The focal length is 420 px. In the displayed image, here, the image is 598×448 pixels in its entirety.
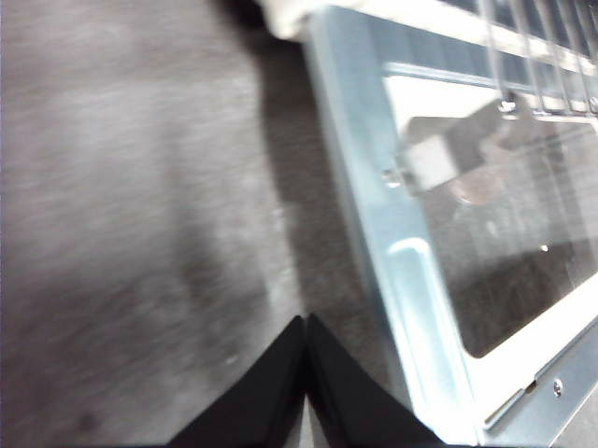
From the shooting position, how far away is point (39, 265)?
0.353 ft

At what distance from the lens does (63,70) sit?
12.2cm

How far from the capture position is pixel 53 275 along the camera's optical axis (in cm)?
10.9

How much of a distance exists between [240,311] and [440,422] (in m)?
0.07

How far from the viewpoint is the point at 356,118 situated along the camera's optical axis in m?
0.13

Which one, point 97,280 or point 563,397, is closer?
point 97,280

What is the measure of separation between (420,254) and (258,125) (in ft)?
0.25

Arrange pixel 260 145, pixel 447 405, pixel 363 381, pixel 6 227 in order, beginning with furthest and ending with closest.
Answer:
pixel 260 145
pixel 447 405
pixel 6 227
pixel 363 381

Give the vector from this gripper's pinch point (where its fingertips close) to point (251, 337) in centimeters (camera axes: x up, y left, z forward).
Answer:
(-0.8, 1.9, 1.6)

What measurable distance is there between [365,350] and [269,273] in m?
0.05

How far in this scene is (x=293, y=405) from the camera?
0.315 feet

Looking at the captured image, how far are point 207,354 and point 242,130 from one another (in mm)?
79

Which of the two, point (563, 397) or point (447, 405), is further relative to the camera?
point (563, 397)

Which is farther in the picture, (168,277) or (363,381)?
(168,277)

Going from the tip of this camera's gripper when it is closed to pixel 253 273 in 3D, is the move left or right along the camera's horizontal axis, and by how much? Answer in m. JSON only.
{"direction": "left", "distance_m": 0.019}

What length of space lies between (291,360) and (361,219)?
47mm

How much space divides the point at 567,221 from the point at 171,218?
0.992ft

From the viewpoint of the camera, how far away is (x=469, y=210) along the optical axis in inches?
9.45

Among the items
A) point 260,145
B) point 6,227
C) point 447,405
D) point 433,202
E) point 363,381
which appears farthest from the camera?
point 433,202

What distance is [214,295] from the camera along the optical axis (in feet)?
0.44

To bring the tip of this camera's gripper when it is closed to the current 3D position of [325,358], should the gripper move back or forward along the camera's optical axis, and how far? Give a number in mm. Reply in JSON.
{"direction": "back", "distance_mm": 31}

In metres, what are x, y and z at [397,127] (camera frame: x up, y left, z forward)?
(0.032, -0.030, 0.142)

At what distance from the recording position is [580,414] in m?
0.27

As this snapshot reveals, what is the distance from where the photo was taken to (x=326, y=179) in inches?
6.94

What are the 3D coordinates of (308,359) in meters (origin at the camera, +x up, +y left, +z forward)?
(-0.034, -0.001, 0.106)

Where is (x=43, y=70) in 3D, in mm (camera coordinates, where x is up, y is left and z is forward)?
(43, 73, 119)

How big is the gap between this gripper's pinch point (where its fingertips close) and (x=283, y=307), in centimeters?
2.8
